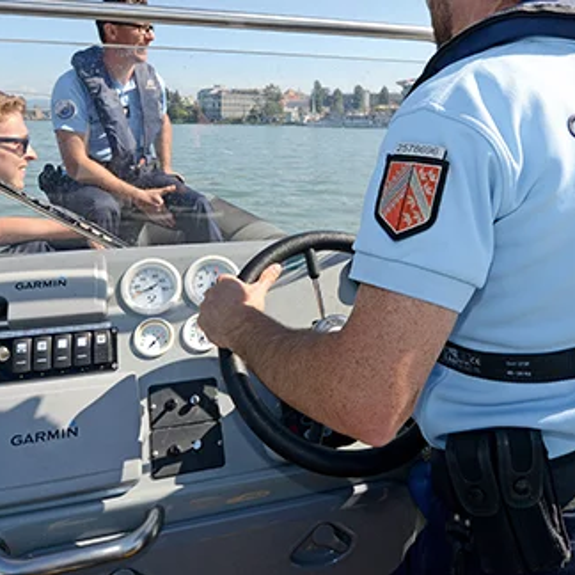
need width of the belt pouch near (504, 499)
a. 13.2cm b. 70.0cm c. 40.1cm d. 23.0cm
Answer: a.
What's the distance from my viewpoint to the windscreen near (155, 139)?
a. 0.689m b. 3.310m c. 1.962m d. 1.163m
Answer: c.
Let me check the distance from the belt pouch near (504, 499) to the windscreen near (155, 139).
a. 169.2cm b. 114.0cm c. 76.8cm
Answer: b.
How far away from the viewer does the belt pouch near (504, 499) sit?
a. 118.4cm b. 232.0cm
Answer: a.
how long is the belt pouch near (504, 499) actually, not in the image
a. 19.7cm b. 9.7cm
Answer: a.
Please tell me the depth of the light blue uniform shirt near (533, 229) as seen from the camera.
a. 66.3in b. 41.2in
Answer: b.
